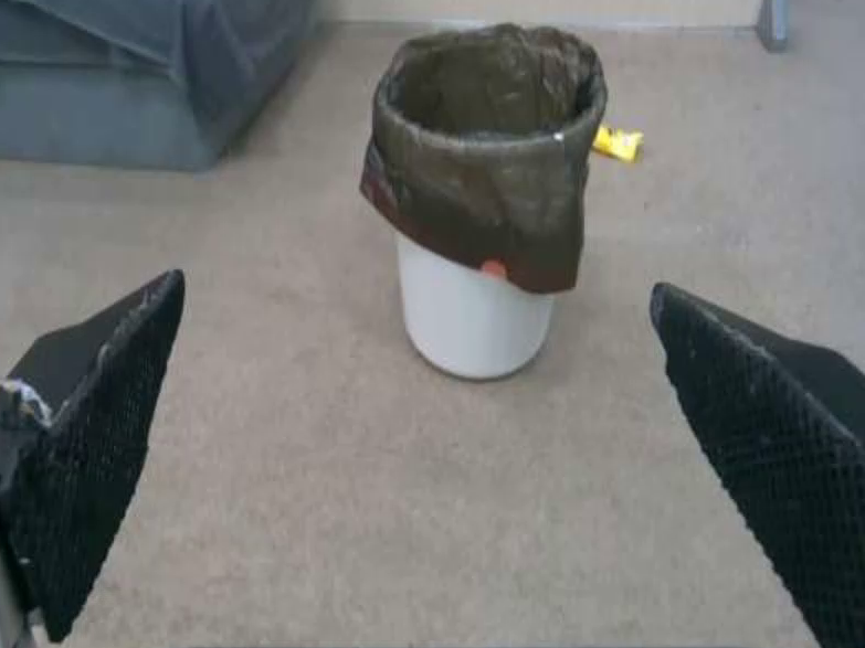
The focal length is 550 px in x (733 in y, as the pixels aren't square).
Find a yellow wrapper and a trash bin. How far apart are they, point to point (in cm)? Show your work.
Yellow wrapper: pixel (619, 145), depth ≈ 101.3 cm
Trash bin: pixel (486, 115), depth ≈ 73.8 cm
Offset across the image ≈ 31.7 cm
Depth offset = 101.3 − 73.8 = 27.5 cm
Straight-line distance = √(offset across the image² + depth offset²) = √(31.7² + 27.5²) = 42.0 cm
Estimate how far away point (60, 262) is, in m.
0.931
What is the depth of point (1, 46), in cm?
105.8
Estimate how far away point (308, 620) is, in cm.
50.4
